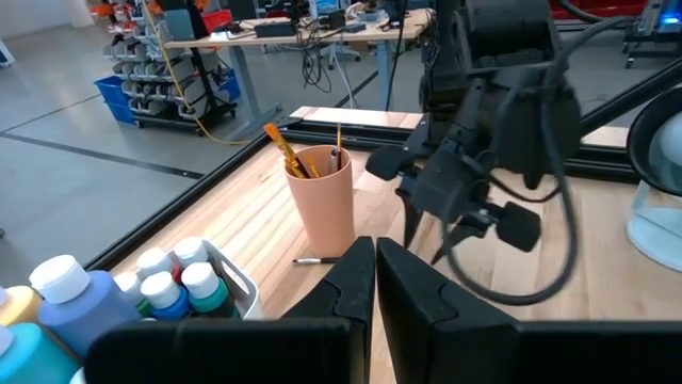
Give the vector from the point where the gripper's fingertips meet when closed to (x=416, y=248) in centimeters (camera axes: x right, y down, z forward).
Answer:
(8.3, 4.9, 33.6)

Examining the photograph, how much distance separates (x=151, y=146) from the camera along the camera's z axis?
3044mm

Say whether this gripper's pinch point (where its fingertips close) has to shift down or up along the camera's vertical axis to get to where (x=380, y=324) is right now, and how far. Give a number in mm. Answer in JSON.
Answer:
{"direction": "down", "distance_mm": 117}

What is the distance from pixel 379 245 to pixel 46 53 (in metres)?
6.84

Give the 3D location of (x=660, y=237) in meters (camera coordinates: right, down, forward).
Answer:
(0.365, 0.049, 0.394)

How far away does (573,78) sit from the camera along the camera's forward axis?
122.80 inches

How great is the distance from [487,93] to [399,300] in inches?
9.67

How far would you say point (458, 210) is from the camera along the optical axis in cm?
28.4

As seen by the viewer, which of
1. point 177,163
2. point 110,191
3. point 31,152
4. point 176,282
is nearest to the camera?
point 176,282

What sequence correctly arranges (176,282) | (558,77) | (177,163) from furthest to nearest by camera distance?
(177,163) > (176,282) > (558,77)

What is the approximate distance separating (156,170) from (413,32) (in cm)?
212.9

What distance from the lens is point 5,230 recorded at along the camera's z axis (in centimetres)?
220.5

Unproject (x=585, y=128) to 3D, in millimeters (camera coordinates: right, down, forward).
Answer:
(342, -94, 483)

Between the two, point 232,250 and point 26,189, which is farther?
point 26,189

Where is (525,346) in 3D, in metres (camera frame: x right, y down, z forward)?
(0.018, 0.015, 0.035)

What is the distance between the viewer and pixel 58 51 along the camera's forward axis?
5.01m

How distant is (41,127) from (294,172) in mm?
4763

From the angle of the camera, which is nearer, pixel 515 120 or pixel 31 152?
pixel 515 120

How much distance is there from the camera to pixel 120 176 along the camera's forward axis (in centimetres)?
265.4

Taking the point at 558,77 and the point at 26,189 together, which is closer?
the point at 558,77

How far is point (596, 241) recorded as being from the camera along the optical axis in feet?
1.36

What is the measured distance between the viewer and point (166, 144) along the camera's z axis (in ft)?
9.99

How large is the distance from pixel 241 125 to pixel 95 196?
1268 millimetres

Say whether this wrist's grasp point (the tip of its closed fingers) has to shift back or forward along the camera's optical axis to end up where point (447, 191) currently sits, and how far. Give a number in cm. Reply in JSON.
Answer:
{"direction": "forward", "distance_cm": 17.3}

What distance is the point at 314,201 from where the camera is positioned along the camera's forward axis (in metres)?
0.38

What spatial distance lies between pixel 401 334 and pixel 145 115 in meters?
3.86

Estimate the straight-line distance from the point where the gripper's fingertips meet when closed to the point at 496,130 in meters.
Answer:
0.18
